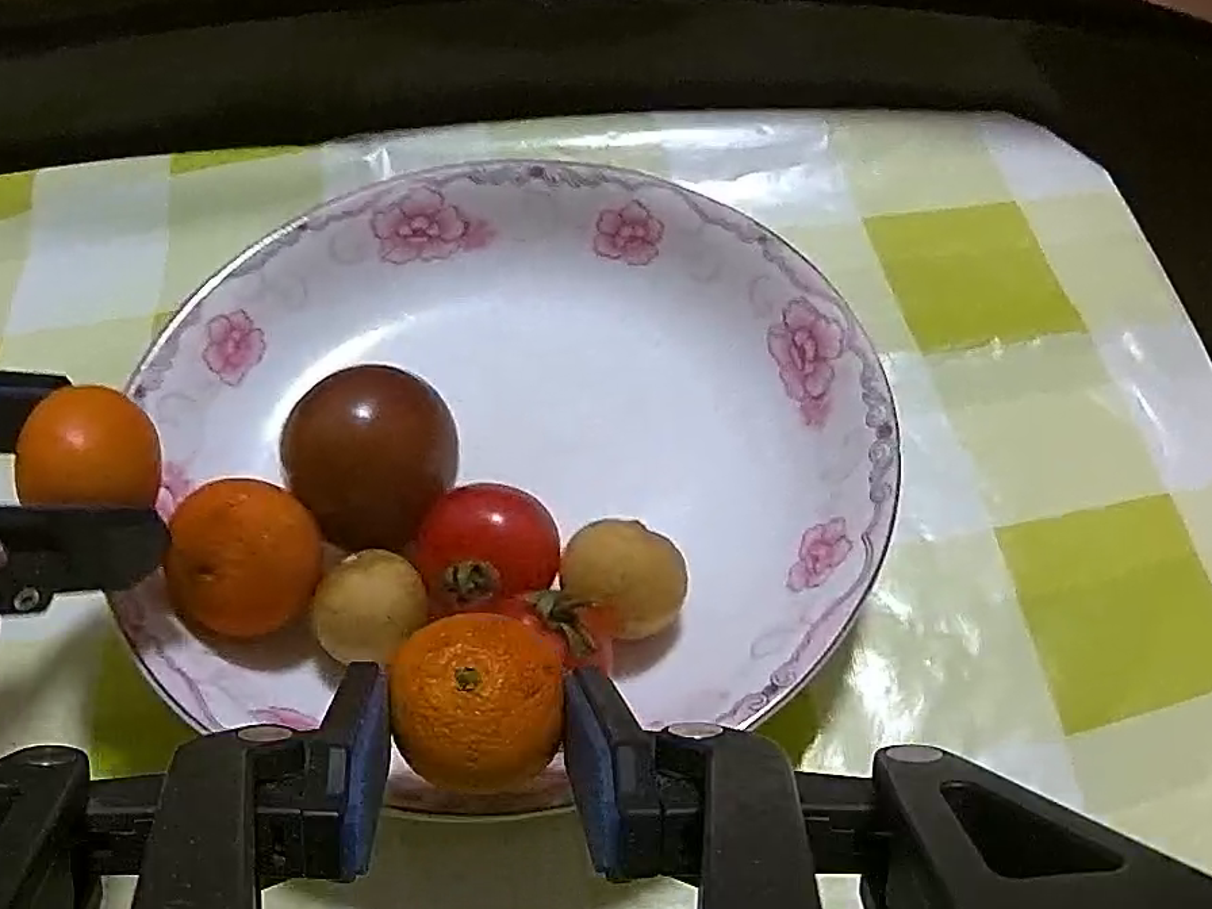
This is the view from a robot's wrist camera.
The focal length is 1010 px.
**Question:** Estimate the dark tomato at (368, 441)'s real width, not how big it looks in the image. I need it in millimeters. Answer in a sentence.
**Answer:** The dark tomato at (368, 441) has a width of 36 millimeters.

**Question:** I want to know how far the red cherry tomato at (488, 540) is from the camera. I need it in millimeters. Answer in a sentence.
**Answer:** The red cherry tomato at (488, 540) has a depth from the camera of 203 millimeters.

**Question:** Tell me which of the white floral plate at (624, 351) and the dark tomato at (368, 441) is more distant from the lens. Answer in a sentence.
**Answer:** Comparing how far the white floral plate at (624, 351) and the dark tomato at (368, 441) are from the camera, the farther is the white floral plate.

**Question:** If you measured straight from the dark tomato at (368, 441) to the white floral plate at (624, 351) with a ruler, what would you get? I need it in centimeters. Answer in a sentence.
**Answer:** The dark tomato at (368, 441) and the white floral plate at (624, 351) are 8.3 centimeters apart.

